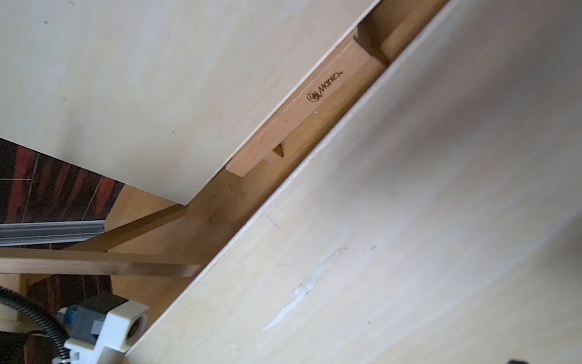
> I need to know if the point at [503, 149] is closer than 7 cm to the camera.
no
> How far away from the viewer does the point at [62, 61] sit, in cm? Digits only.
29
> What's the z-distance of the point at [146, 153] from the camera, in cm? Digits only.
37
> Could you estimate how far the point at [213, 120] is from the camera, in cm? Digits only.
32
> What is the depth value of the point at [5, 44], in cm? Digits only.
28
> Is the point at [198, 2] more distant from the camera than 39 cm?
no
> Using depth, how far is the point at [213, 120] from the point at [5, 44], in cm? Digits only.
15
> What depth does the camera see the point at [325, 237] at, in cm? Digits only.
17
